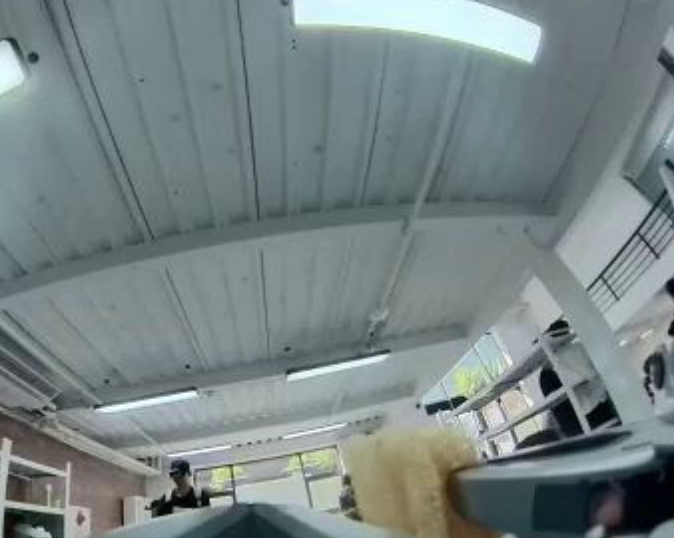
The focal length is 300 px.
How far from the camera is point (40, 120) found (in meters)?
1.05

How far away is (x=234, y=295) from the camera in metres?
2.43

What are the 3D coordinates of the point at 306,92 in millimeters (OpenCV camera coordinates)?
(-124, -950, 1599)

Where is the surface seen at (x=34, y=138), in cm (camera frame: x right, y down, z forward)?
(-144.8, -81.5, 107.7)

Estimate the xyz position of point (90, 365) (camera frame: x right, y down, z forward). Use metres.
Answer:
(-2.523, 0.881, 2.305)

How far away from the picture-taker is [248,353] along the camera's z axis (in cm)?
310.1

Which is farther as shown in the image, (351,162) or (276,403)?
(276,403)

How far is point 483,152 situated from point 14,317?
3.91 m

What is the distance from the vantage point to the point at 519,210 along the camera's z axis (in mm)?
2672

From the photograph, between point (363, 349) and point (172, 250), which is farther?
point (363, 349)

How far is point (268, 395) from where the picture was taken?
4005 millimetres

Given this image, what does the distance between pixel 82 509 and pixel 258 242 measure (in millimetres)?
3597

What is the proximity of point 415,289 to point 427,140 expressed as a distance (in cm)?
156.9

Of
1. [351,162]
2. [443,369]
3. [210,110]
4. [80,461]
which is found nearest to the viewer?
[210,110]

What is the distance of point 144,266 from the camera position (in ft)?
5.43

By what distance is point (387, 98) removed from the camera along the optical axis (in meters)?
1.78

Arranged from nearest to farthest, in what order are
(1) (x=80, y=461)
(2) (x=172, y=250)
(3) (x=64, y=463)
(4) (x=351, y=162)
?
1. (2) (x=172, y=250)
2. (4) (x=351, y=162)
3. (3) (x=64, y=463)
4. (1) (x=80, y=461)

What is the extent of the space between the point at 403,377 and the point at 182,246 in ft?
14.36

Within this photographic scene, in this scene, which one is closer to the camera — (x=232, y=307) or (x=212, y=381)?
(x=232, y=307)

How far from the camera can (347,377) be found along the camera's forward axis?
169.43 inches

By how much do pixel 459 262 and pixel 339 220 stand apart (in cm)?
158.8

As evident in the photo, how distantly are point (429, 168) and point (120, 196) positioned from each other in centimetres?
188.9

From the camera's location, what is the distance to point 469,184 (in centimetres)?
245.9
